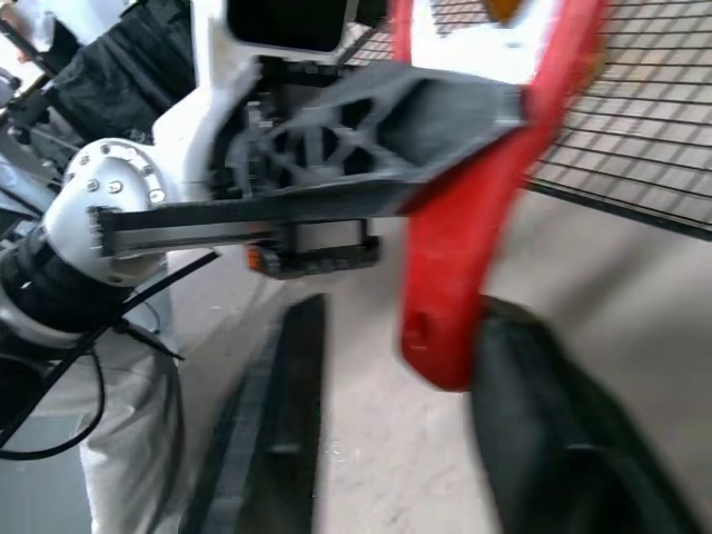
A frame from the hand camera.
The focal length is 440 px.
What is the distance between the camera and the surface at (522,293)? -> 180 mm
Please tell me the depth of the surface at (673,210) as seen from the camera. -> 165 mm
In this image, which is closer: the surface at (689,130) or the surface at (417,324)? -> the surface at (417,324)
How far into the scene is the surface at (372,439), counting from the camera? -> 179 mm
